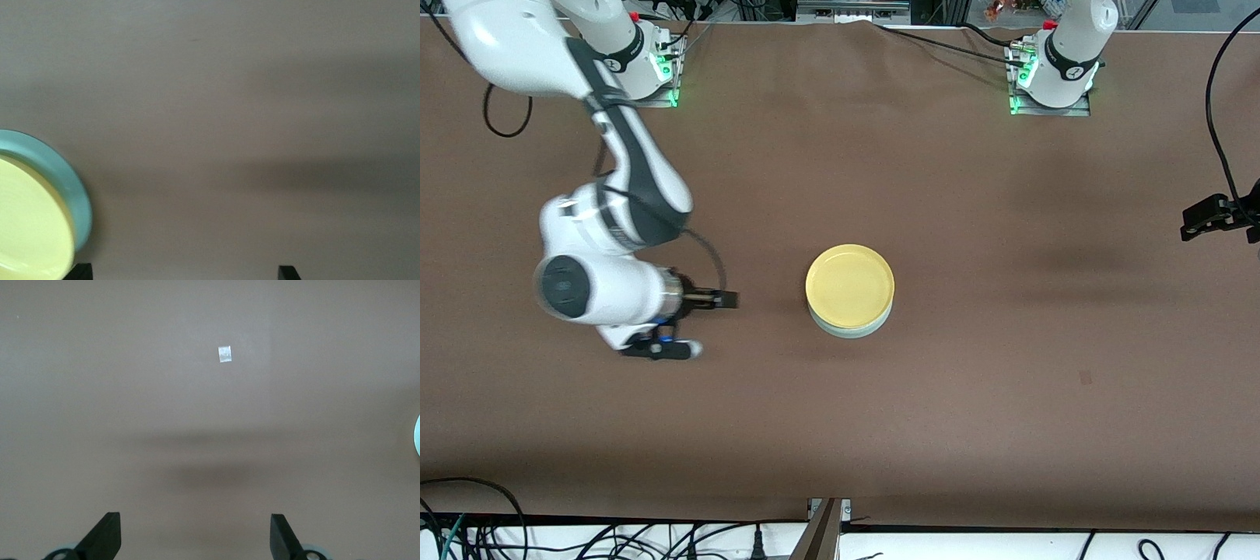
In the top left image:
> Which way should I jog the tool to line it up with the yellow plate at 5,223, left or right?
left
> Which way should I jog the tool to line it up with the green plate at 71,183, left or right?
left
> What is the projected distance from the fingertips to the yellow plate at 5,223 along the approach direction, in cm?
approximately 21 centimeters
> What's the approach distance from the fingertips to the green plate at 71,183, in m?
approximately 0.19 meters
